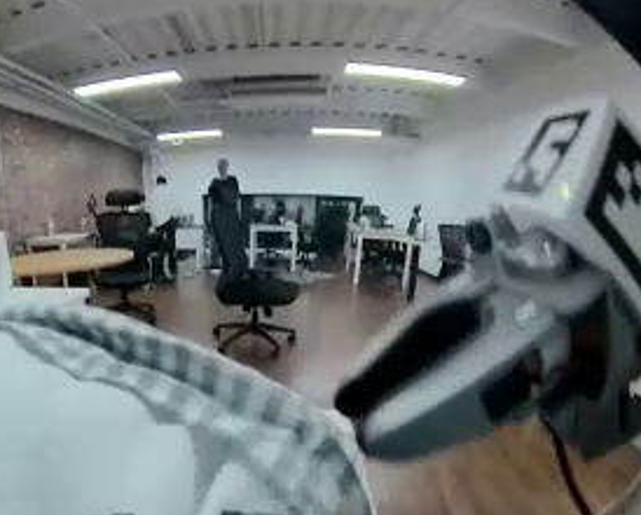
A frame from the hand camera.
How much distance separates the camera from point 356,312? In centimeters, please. 385 cm.
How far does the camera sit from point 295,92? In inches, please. 202 in.
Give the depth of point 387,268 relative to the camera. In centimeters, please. 614 cm.
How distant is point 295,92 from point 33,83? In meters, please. 3.39 m.
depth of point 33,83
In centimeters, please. 295 cm.
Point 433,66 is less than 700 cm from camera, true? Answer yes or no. Yes.
